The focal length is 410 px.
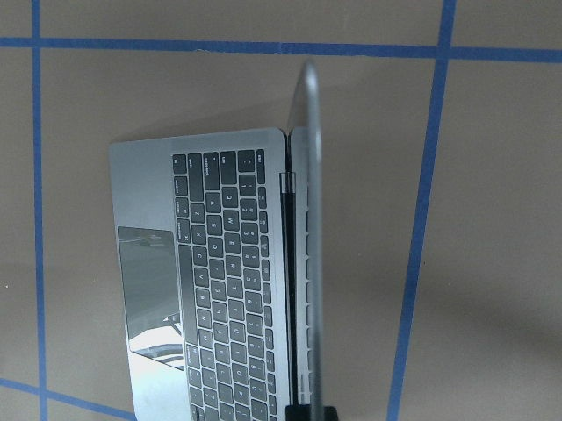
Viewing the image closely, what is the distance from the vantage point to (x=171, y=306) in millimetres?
416

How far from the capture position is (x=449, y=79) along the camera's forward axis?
331 millimetres

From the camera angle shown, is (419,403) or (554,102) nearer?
(554,102)

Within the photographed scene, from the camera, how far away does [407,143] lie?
34.6cm

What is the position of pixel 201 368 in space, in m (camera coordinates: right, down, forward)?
(-0.080, 0.159, 0.412)

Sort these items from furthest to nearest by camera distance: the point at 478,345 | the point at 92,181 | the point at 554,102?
the point at 92,181 → the point at 478,345 → the point at 554,102

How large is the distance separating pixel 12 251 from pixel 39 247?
0.127ft

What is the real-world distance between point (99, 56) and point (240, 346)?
317 millimetres

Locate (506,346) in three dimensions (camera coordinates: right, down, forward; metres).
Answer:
(0.193, 0.116, 0.348)

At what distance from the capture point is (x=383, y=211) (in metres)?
0.358

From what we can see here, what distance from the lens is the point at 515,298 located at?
1.119 feet

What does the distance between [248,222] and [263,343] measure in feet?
0.376

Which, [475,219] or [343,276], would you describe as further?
[343,276]

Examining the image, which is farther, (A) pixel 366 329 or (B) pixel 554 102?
(A) pixel 366 329

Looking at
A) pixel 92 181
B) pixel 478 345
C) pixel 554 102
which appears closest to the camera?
pixel 554 102

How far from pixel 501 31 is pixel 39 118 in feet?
1.463

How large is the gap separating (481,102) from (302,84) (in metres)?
0.148

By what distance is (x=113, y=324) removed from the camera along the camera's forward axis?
0.446 metres

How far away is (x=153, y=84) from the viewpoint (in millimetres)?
396

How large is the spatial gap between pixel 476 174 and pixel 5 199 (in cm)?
48.7

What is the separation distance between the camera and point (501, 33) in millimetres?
317

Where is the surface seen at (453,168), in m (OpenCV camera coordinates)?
(0.144, -0.036, 0.339)

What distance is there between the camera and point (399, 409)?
378mm
